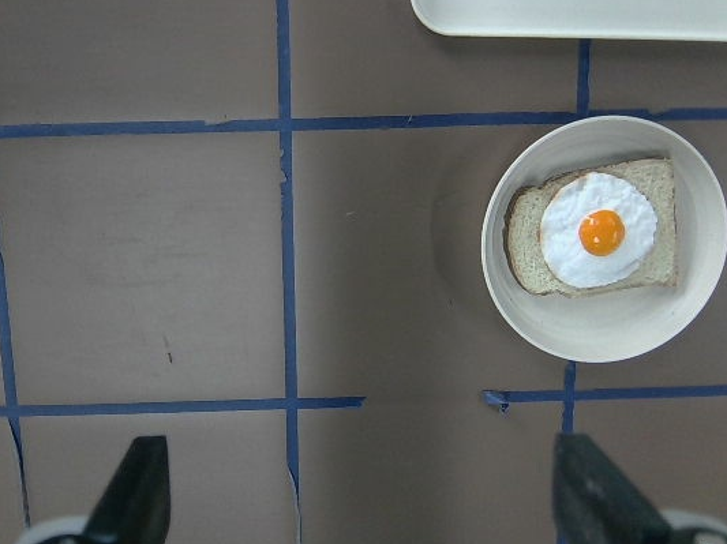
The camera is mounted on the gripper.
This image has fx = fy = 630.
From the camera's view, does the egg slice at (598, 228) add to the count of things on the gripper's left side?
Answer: no
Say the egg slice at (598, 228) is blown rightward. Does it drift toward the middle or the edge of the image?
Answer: the edge
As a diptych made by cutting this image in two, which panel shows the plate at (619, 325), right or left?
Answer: right
